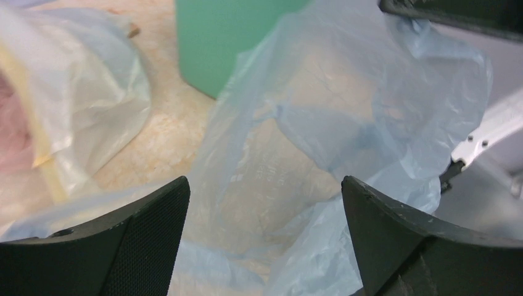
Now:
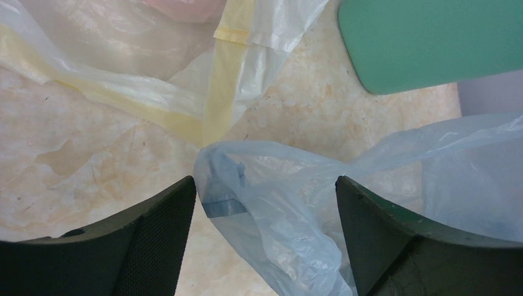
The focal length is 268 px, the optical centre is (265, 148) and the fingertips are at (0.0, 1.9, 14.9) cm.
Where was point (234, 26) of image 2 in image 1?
[42, 152]
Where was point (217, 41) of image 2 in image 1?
[38, 167]
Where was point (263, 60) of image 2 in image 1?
[66, 160]
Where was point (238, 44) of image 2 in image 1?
[47, 161]
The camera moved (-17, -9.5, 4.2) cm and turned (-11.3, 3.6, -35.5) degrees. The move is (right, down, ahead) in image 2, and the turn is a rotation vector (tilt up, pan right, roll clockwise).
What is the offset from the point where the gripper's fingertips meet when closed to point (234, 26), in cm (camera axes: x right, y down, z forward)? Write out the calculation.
Match in image 1: (42, 152)
Lens distortion: small
With the camera's turn undone = (42, 152) rotated by (11.3, -3.6, 35.5) degrees = (57, -54)
Parallax in x = 57 - 234 = -177 px
Pixels from centre = 57 - 265 = -208 px
Depth = (focal length * move right - pixels from centre * move ahead) / parallax = (268 * (-17) - (-208) * 4.2) / (-177) = (-4556 - (-873.6)) / (-177) = -3682.4 / (-177) = 20.8 cm
Right of the camera = (x - centre x) * depth / focal length = (234 - 265) * 20.8 / 268 = -2.4 cm
Down from the camera = (y - centre y) * depth / focal length = (26 - 148) * 20.8 / 268 = -9.5 cm
From the fingertips = (right, down, depth) - fingertips = (-2.4, -9.5, 20.8) - (0.0, 1.9, 14.9) = (-2.4, -11.4, 5.9) cm
Would closing now pinch that exact spot? no
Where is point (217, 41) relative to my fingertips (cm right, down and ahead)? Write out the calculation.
Match in image 1: (38, 167)
Lens distortion: small
With the camera's turn undone = (38, 167) rotated by (11.3, -3.6, 35.5) degrees = (46, -41)
Parallax in x = 46 - 217 = -171 px
Pixels from centre = 46 - 265 = -219 px
Depth = (focal length * move right - pixels from centre * move ahead) / parallax = (268 * (-17) - (-219) * 4.2) / (-171) = (-4556 - (-919.8)) / (-171) = -3636.2 / (-171) = 21.3 cm
Right of the camera = (x - centre x) * depth / focal length = (217 - 265) * 21.3 / 268 = -3.8 cm
Down from the camera = (y - centre y) * depth / focal length = (41 - 148) * 21.3 / 268 = -8.5 cm
From the fingertips = (right, down, depth) - fingertips = (-3.8, -8.5, 21.3) - (0.0, 1.9, 14.9) = (-3.8, -10.4, 6.4) cm
Would closing now pinch that exact spot? no
